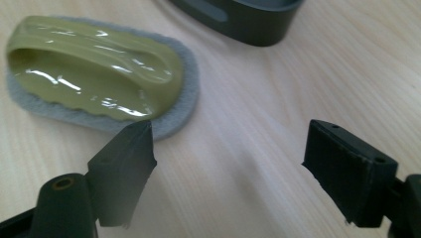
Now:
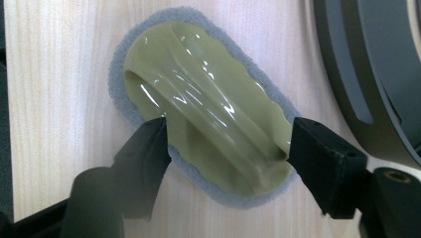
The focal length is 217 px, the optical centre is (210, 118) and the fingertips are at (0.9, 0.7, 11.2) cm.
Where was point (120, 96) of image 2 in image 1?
[20, 96]
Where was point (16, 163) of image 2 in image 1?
out of view
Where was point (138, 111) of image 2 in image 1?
[40, 97]
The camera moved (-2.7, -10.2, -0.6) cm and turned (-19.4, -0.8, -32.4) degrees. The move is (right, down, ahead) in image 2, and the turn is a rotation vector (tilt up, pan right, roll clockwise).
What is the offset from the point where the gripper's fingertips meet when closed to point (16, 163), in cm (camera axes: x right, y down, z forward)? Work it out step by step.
In image 1: out of view, so can't triangulate
Estimated depth ≈ 15.1 cm
Right of the camera ≈ -13.7 cm
Down from the camera ≈ 3.1 cm
From the fingertips = (right, down, depth) − fingertips = (-13.7, 3.1, 15.1) − (0.9, 0.7, 11.2) = (-14.6, 2.4, 3.9) cm
Would the fingertips close on that exact spot? no
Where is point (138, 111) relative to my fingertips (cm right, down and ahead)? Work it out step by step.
In image 1: (40, 97)
Lens distortion: small
With the camera's turn undone = (40, 97) rotated by (19.4, 0.8, 32.4) degrees = (81, -86)
Shift in y = -86 − 111 = -197 px
Pixels from centre = -86 − 118 = -204 px
Depth = (focal length × move down − pixels from centre × move ahead) / shift = (217 × (-10.2) − (-204) × (-0.6)) / (-197) = (-2213.4 − 122.4) / (-197) = -2335.8 / (-197) = 11.9 cm
Right of the camera = (x − centre x) × depth / focal length = (138 − 210) × 11.9 / 217 = -3.9 cm
Down from the camera = (y − centre y) × depth / focal length = (111 − 118) × 11.9 / 217 = -0.4 cm
From the fingertips = (right, down, depth) − fingertips = (-3.9, -0.4, 11.9) − (0.9, 0.7, 11.2) = (-4.8, -1.1, 0.7) cm
Would the fingertips close on that exact spot? maybe
